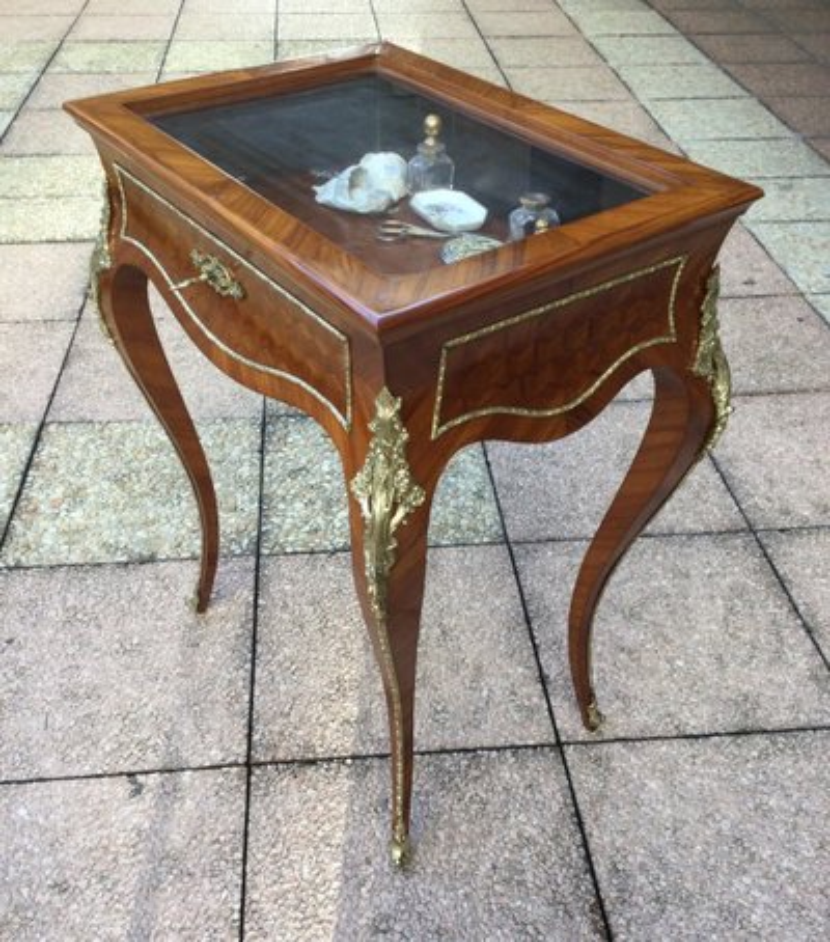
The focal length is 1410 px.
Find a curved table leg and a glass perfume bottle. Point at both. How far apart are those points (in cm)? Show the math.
Curved table leg: at (393, 588), depth ≈ 150.4 cm
Glass perfume bottle: at (430, 160), depth ≈ 166.9 cm
Offset across the image ≈ 49.5 cm
Depth offset = 166.9 - 150.4 = 16.5 cm
Straight-line distance = √(offset across the image² + depth offset²) = √(49.5² + 16.5²) = 52.2 cm
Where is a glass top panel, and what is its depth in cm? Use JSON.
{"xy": [382, 125], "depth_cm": 176.4}
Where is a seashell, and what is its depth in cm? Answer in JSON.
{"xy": [366, 185], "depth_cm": 163.0}
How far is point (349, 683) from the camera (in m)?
2.062
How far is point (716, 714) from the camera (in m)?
2.027
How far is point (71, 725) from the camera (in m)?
1.996
